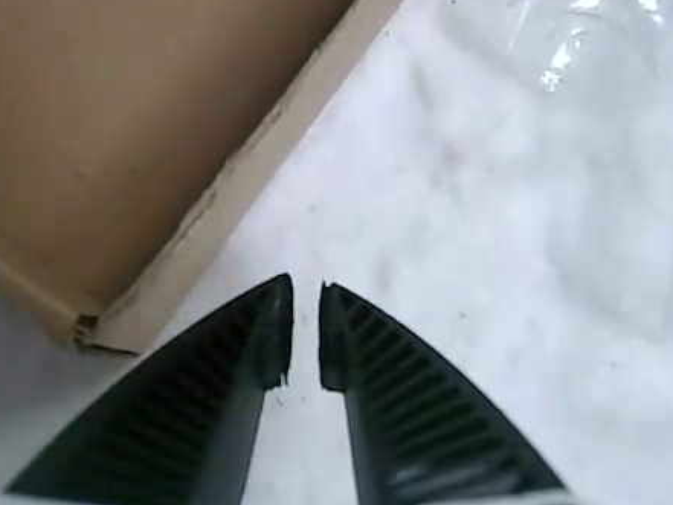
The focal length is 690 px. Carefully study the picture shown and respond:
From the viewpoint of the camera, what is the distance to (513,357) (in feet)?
0.529

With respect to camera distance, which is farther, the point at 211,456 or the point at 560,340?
the point at 560,340

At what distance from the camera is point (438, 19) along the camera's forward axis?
0.178 m

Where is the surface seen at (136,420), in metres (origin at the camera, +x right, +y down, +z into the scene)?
(-0.028, 0.024, 0.099)

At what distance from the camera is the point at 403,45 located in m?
0.176

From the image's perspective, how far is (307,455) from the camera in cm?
15.4

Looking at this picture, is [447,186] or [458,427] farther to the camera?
[447,186]

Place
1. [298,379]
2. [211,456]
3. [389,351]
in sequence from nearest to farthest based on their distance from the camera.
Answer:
[211,456] < [389,351] < [298,379]

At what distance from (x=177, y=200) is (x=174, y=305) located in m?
0.026

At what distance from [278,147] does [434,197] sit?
0.133 ft

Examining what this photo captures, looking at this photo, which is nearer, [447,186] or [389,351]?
[389,351]

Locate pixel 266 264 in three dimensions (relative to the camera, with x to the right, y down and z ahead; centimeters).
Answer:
(-1.7, 0.3, 16.2)

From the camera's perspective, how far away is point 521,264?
166 mm

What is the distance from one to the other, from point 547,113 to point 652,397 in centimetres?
7.3

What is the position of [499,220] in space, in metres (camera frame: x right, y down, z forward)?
(0.040, -0.008, 0.168)

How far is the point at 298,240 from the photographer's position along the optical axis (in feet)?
0.536

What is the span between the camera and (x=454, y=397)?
0.104m

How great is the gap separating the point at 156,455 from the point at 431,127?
0.110 metres

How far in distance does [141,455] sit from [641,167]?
14.0 centimetres

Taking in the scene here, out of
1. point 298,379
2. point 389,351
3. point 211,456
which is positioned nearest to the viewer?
point 211,456

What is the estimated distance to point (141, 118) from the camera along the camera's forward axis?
16.6cm

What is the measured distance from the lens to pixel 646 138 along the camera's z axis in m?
0.176

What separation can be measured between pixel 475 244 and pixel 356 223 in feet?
0.096
